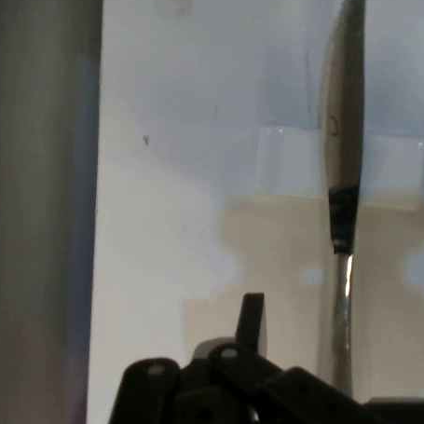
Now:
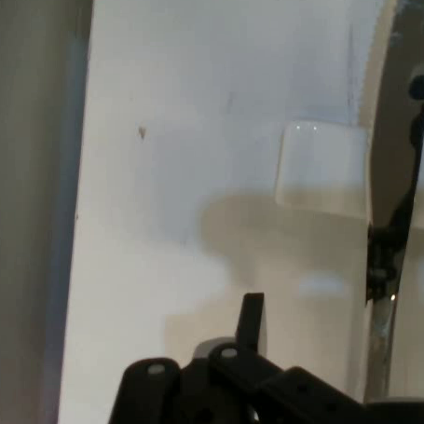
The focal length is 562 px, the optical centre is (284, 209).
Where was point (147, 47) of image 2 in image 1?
[146, 73]
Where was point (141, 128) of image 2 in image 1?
[145, 136]
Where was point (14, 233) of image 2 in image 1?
[46, 228]
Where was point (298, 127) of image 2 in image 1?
[269, 130]
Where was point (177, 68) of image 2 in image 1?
[171, 88]
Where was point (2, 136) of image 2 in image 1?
[32, 150]
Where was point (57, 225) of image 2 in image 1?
[81, 220]
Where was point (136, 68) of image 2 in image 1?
[138, 90]
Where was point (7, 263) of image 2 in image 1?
[42, 253]
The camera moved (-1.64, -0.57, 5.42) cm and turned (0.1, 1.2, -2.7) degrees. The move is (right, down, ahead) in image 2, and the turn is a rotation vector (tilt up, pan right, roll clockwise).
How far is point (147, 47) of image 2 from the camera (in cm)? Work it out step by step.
Match in image 1: (146, 73)
Lens distortion: small
Without the rotation = (146, 73) rotated by (-0.1, -1.2, 2.7) degrees = (140, 67)
Parallax in y = 67 − 47 = 20 px
Pixels from centre = 67 − 209 = -142 px
Depth = (focal length × move down − pixels from centre × move ahead) / parallax = (562 × (-0.57) − (-142) × 5.42) / 20 = (-320.34 − (-769.64)) / 20 = 449.3 / 20 = 22.5 cm
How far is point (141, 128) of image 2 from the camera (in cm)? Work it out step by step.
Match in image 1: (145, 136)
Lens distortion: small
Without the rotation = (145, 136) rotated by (-0.1, -1.2, 2.7) degrees = (136, 130)
Parallax in x = 136 − 141 = -5 px, too small to triangulate
Depth by eye ≈ 23.5 cm
